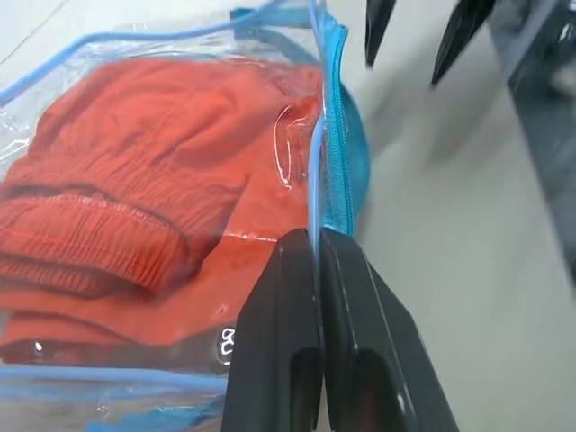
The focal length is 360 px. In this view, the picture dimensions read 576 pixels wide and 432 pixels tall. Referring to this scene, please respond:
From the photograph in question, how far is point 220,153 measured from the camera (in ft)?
0.523

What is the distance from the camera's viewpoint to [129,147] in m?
0.167

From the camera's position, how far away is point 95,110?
7.15 inches

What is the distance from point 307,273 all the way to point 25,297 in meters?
0.135

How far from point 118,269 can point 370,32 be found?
169 millimetres

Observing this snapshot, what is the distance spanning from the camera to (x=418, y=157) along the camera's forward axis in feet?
0.684

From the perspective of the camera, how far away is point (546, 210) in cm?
18.5

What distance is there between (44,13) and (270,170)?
0.378 m

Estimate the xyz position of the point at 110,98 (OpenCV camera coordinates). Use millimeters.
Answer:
(-94, -63, 185)

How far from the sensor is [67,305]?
14.0cm

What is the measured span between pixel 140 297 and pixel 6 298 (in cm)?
6.2

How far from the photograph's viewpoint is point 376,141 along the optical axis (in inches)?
8.55

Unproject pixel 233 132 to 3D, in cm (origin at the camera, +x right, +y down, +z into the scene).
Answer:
(-2.5, -3.9, 16.3)

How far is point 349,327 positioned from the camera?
6.0 cm

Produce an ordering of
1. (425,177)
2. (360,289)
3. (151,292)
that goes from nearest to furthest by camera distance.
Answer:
1. (360,289)
2. (151,292)
3. (425,177)

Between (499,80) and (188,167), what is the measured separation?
8.66 inches

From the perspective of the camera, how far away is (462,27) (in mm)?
170

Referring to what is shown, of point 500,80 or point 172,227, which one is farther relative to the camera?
point 500,80

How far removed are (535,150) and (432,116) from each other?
0.206 ft

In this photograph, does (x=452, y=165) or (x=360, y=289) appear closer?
(x=360, y=289)

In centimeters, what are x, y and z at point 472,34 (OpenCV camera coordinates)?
(9.2, -9.1, 17.5)

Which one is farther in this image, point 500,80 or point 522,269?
point 500,80

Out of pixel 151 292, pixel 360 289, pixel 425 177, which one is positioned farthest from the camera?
pixel 425 177
